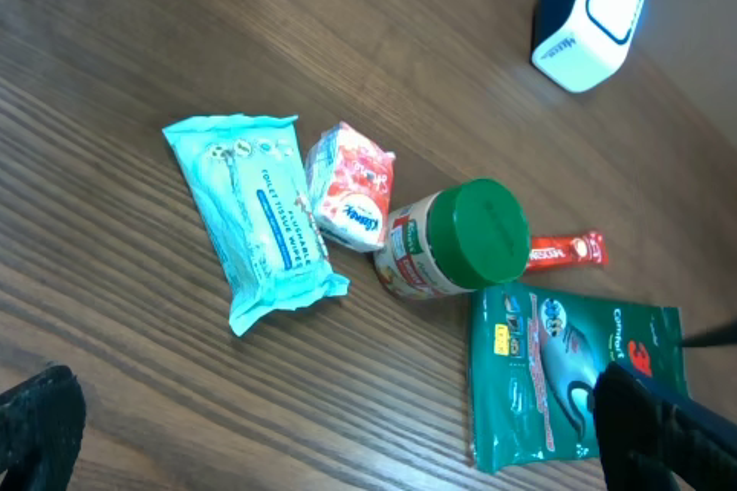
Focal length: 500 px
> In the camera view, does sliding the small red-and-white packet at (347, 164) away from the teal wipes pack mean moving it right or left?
right
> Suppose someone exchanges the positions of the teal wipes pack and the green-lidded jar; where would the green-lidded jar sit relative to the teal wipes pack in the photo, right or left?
left
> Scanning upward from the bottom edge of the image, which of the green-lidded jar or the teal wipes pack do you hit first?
the green-lidded jar
